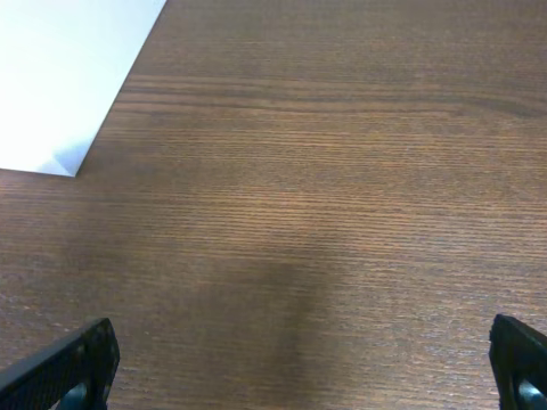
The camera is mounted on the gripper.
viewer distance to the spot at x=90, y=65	230 mm
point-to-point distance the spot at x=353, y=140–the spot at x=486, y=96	96 mm
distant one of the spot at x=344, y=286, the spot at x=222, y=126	the spot at x=222, y=126
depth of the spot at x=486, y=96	234 mm
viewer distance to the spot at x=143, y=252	202 mm
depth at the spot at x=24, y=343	184 mm
